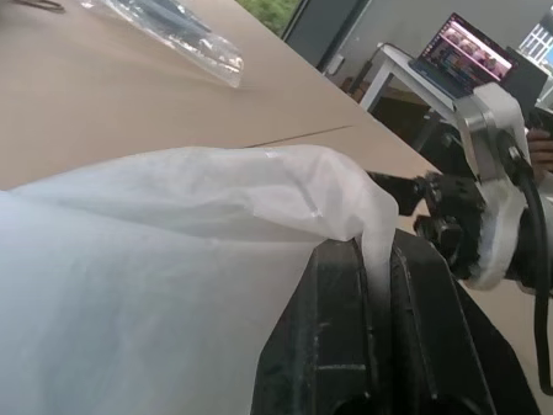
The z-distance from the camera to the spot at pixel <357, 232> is 8.7 cm.
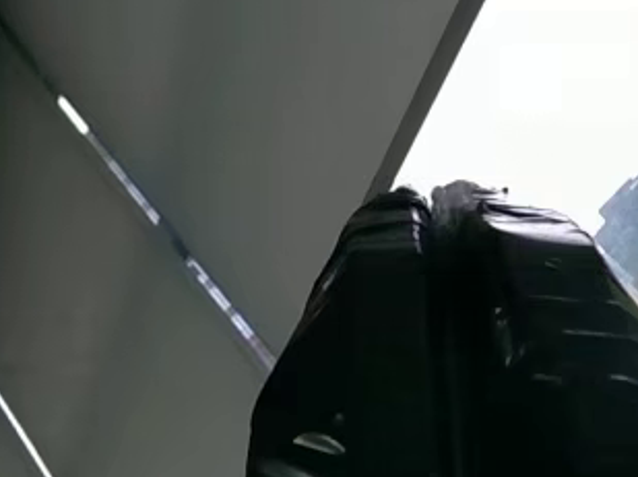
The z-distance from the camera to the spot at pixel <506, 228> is 7.6 cm.
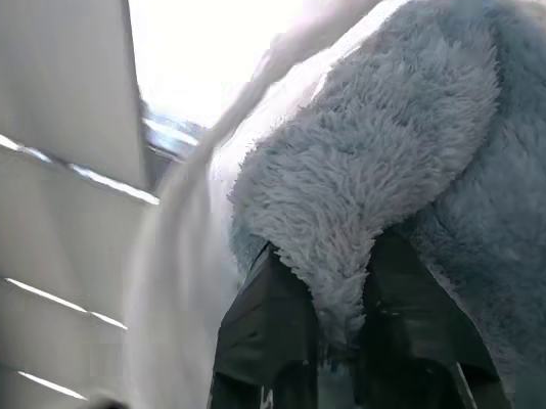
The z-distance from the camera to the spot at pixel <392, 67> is 7.7 cm.
